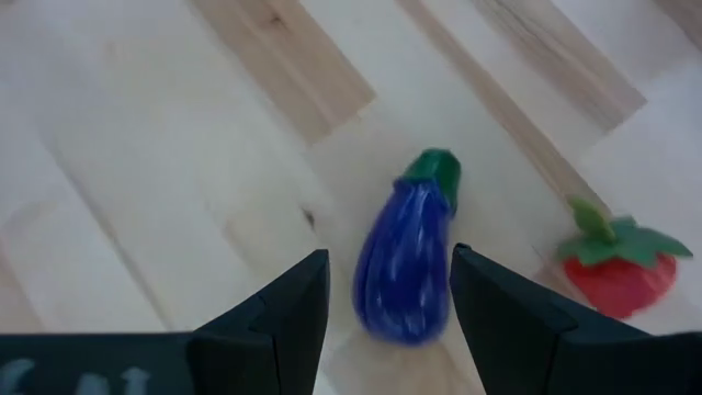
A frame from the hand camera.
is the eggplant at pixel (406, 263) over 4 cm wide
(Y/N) N
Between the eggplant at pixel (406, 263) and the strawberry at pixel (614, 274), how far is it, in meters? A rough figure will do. Close to 0.07 m.
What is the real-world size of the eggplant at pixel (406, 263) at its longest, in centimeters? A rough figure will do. Estimated 6 cm.
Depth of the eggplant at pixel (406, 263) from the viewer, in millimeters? 116 mm from the camera.
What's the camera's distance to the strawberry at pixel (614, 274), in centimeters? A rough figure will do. Looks like 12 cm.
